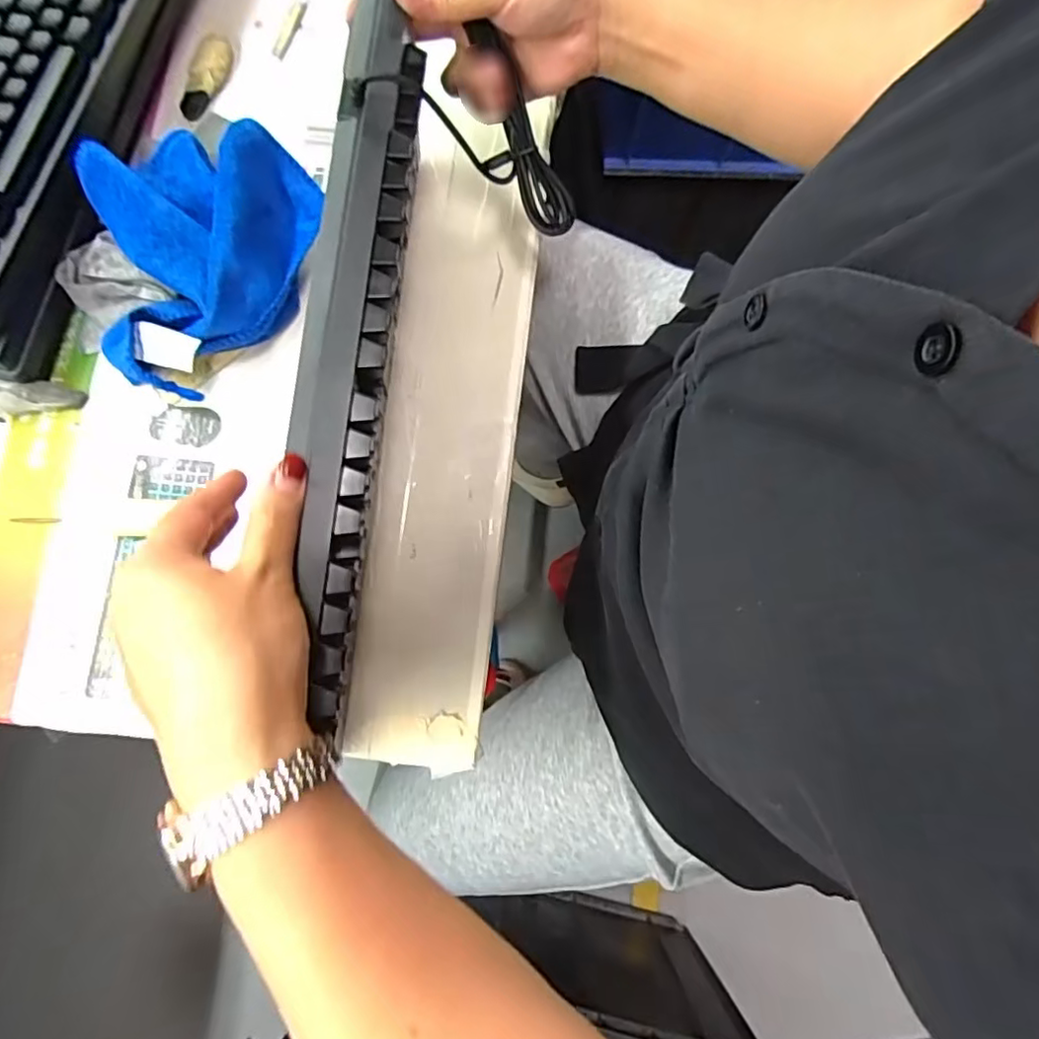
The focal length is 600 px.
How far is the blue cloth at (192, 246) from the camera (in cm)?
40.0
